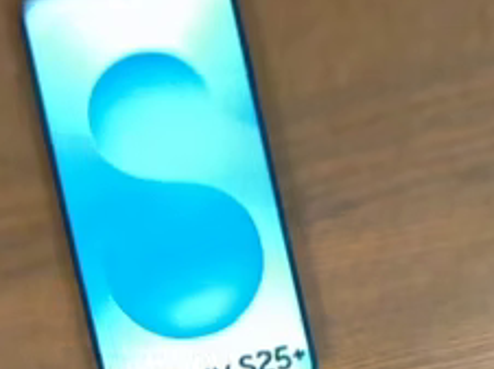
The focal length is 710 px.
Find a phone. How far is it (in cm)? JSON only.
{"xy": [134, 33], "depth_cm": 24.9}
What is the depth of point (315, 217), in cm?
26.3
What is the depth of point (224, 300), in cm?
25.1
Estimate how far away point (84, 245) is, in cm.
24.7
